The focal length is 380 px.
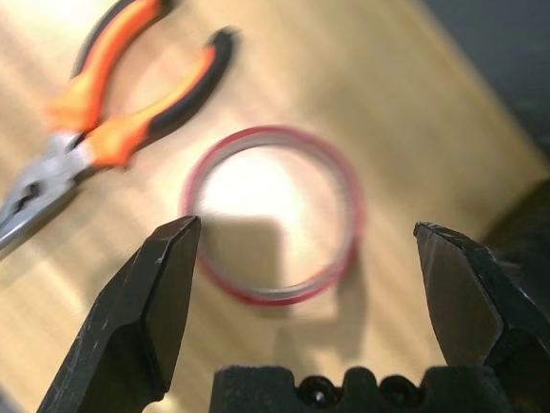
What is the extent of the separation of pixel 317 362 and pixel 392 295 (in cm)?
5.0

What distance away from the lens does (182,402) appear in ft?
0.579

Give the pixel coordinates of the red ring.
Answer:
[349, 255]

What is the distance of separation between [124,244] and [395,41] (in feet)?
0.572

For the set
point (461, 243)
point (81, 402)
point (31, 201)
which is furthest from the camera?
point (31, 201)

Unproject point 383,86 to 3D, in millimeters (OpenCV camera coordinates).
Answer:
(58, -64, 199)

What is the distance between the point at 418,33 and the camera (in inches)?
7.99

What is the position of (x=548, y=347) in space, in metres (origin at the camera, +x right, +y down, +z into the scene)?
(0.052, 0.027, 0.071)

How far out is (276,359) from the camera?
0.183 meters

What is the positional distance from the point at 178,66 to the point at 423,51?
13.0cm

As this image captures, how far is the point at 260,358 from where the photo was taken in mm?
182

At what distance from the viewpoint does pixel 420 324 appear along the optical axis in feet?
0.623

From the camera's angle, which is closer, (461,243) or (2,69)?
(461,243)

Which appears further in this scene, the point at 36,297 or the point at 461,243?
the point at 36,297

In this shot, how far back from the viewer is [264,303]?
18.5cm

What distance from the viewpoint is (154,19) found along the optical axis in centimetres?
19.1

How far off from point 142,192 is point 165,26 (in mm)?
86

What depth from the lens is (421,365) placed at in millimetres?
188
